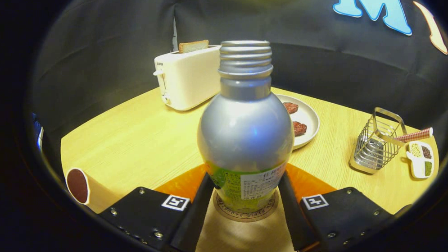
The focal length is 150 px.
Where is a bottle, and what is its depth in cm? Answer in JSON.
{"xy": [246, 131], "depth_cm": 7.0}
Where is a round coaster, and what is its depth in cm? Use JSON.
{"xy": [244, 216], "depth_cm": 12.8}
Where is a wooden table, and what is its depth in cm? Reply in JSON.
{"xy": [134, 140], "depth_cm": 27.2}
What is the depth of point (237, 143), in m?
0.070
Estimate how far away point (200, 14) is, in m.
0.641
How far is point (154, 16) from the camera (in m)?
0.628
